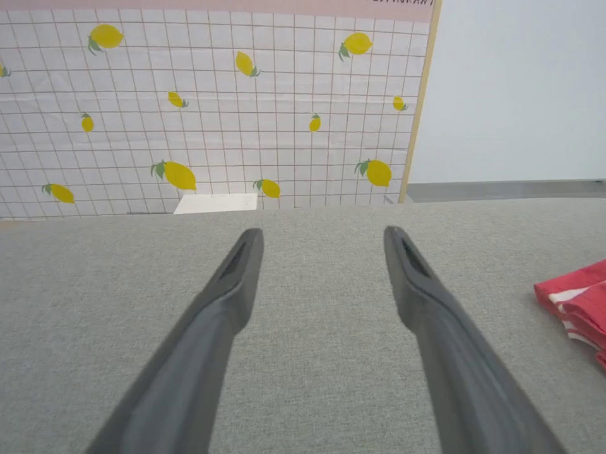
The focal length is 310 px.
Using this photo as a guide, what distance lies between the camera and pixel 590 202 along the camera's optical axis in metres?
0.480

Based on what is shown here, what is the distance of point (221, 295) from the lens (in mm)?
77

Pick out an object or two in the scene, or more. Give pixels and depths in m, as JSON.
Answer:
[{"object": "plain white panel", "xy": [541, 88], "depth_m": 1.000}]

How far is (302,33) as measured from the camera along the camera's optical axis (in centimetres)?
70.6

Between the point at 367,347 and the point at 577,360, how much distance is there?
16.3 cm

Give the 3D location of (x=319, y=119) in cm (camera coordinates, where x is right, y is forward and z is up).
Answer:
(4.4, 81.9, 29.3)

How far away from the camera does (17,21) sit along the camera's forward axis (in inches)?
24.93

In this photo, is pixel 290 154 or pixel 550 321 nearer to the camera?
pixel 550 321

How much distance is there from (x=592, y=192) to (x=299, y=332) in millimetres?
1669

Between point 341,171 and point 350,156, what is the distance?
5.2 centimetres

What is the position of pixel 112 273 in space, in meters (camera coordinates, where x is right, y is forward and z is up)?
(-0.187, 0.306, -0.045)

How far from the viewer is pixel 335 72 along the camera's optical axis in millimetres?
760

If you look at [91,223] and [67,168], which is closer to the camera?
[91,223]

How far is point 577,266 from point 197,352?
1.331 feet

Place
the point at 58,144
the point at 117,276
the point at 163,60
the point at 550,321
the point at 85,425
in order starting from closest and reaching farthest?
the point at 85,425 → the point at 550,321 → the point at 117,276 → the point at 163,60 → the point at 58,144

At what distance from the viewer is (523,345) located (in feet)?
0.767

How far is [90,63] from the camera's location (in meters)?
0.696

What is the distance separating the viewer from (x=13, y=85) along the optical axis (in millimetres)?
702
